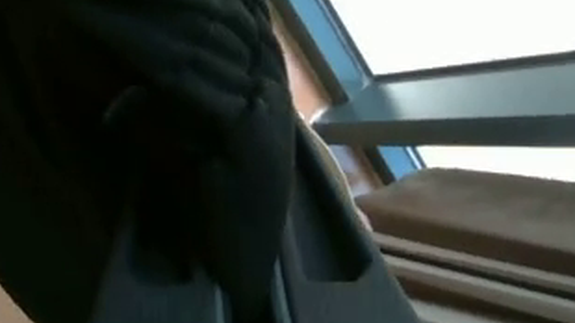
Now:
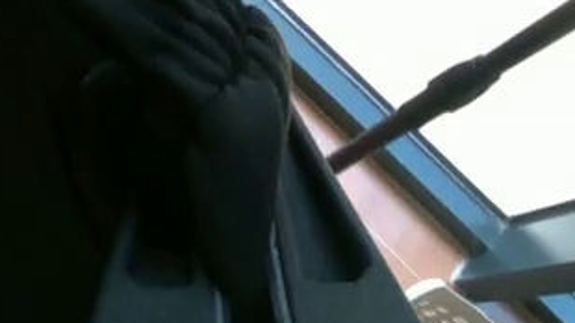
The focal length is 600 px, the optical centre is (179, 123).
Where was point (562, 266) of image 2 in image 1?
[403, 122]
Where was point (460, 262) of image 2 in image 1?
[322, 107]
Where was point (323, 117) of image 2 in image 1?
out of view
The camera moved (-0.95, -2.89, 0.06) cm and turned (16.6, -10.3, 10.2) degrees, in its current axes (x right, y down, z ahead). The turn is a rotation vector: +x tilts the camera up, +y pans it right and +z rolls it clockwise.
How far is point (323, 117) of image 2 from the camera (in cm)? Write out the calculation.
In image 1: out of view, so can't triangulate
Estimated depth ≈ 131.1 cm
